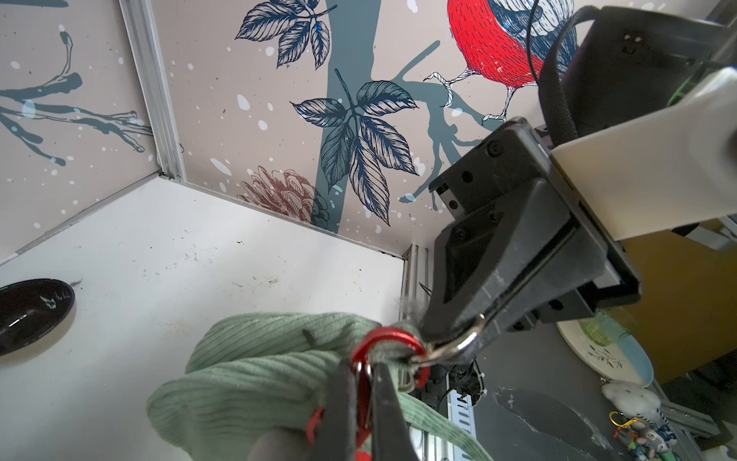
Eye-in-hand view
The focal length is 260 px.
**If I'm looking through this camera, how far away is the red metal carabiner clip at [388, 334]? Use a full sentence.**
Measured from the camera, the red metal carabiner clip at [388, 334] is 9.4 centimetres away.

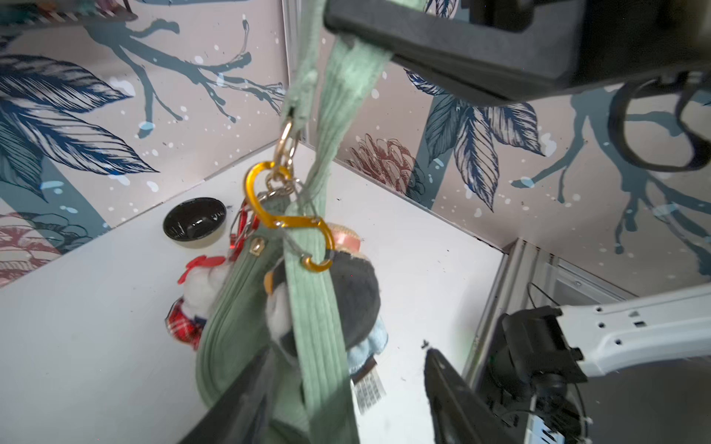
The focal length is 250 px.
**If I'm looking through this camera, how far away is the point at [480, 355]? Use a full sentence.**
Measured from the camera, the point at [480, 355] is 42.2 centimetres away.

